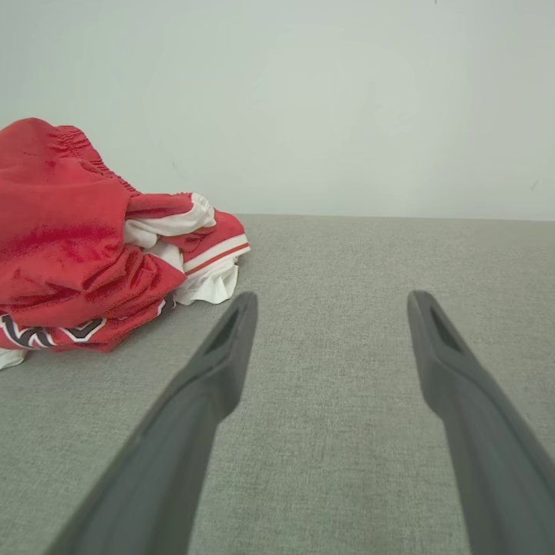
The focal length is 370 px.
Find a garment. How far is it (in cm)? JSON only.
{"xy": [56, 246], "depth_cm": 22.9}
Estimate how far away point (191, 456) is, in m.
0.068
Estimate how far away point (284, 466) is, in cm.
19.5
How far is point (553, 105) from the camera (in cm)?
53.4
